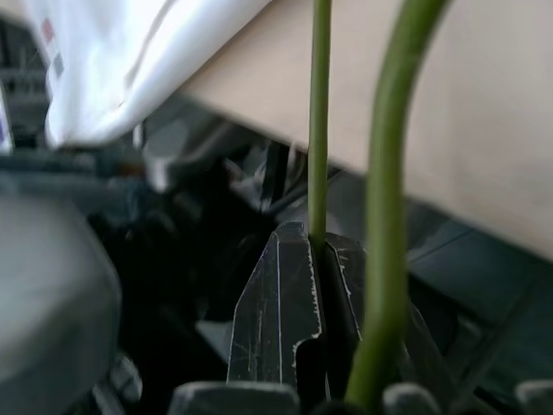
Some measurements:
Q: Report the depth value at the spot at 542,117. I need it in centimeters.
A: Approximately 9.1 cm
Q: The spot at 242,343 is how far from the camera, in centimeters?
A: Approximately 6.3 cm
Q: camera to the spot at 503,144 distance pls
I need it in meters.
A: Approximately 0.099 m
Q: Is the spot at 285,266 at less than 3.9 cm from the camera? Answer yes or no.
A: No
